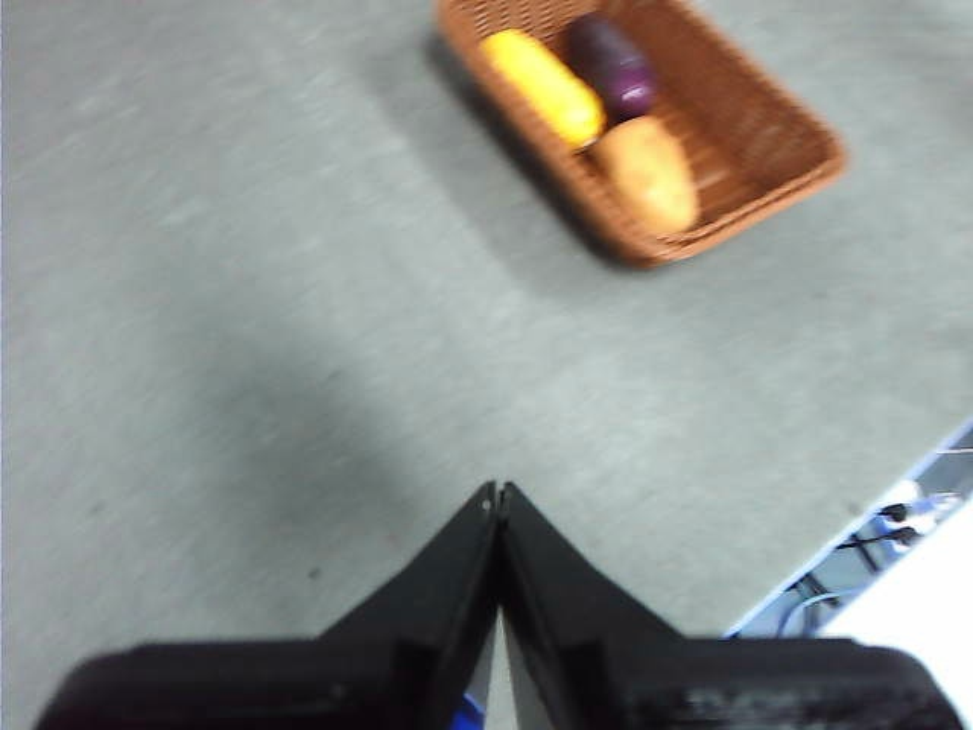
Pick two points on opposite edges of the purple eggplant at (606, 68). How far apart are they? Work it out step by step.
Physical size ≈ 4.6 cm
Edge pixels: (589, 82), (634, 47)
Apparent size = √((634 − 589)² + (82 − 47)²) = 57 px
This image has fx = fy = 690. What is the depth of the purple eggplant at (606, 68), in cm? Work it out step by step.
Distance from the camera = focal length × physical size / apparent size = 690 × 4.6 / 57 = 55.7 cm
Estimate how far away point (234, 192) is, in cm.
49.3
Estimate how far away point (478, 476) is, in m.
0.40
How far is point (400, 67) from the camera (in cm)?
57.4
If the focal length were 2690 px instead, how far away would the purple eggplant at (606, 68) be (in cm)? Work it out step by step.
Distance from the camera = focal length × physical size / apparent size = 2690 × 4.6 / 57 = 217.1 cm
